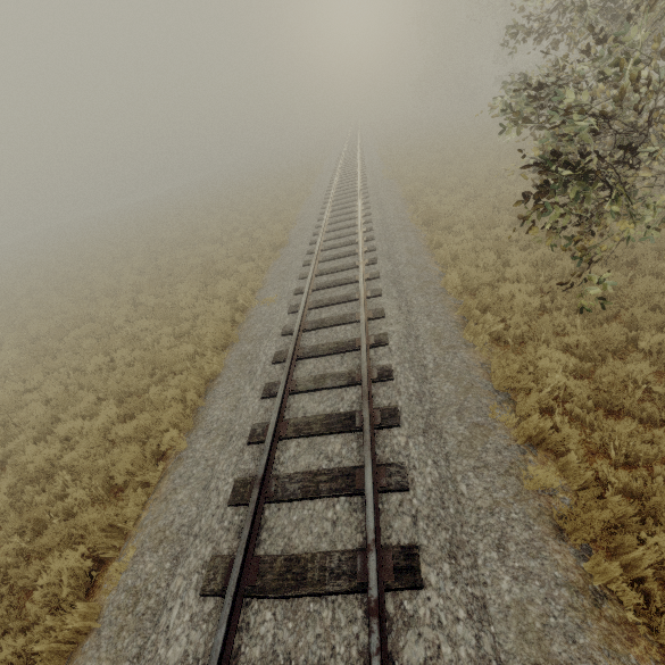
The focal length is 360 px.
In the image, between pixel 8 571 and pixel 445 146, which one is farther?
pixel 445 146

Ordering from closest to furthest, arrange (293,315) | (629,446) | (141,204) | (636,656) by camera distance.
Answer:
(636,656)
(629,446)
(293,315)
(141,204)

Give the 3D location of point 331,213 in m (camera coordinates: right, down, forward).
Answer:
(-0.08, -5.77, 17.51)

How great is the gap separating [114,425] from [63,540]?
112 inches

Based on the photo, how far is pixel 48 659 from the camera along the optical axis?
4.27 m

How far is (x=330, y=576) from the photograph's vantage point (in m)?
3.95

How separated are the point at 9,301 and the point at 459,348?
24474 millimetres

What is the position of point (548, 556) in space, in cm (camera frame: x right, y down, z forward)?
(224, 232, 387)

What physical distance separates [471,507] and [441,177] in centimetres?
1852

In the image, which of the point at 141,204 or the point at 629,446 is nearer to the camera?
the point at 629,446

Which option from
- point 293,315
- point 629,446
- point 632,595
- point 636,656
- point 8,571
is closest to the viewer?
point 636,656

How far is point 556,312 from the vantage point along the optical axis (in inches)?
310

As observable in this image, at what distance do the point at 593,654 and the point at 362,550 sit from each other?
2.13 metres

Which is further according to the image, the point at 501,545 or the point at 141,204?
the point at 141,204

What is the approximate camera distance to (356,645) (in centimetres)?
346

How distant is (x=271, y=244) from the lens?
17058mm

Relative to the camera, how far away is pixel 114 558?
542cm

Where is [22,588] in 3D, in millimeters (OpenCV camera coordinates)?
(-4690, 3855, 5358)

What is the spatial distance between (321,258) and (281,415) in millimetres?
7287

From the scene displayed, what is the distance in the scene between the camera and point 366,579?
3.85 metres

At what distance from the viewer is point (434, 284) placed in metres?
9.40

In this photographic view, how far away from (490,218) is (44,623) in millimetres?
14705

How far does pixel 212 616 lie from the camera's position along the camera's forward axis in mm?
3933
